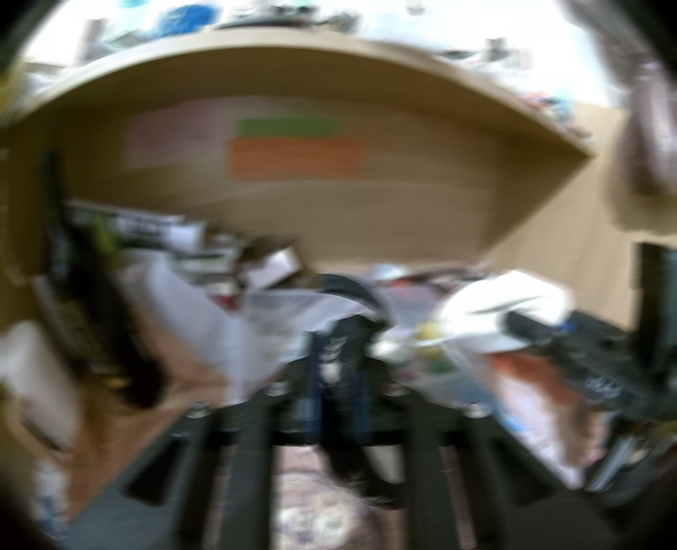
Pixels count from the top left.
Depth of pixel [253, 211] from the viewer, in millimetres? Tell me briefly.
Maybe 377 mm.
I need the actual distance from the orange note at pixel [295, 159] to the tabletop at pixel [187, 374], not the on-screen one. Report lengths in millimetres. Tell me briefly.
About 324 mm, straight-line.
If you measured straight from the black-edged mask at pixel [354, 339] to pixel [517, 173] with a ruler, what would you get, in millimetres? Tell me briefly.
Looks like 515 mm.
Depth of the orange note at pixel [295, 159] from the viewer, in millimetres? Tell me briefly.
356 mm, roughly.
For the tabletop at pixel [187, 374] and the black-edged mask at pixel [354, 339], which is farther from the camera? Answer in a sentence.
It would be the tabletop.
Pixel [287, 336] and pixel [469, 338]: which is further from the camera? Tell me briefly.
Pixel [287, 336], I'd say.
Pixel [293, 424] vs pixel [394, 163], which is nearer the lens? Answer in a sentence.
Pixel [293, 424] is nearer.
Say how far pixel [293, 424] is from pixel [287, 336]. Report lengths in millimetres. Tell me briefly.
~287 mm
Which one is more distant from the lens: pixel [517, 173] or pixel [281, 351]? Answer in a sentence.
Pixel [517, 173] sits farther back.
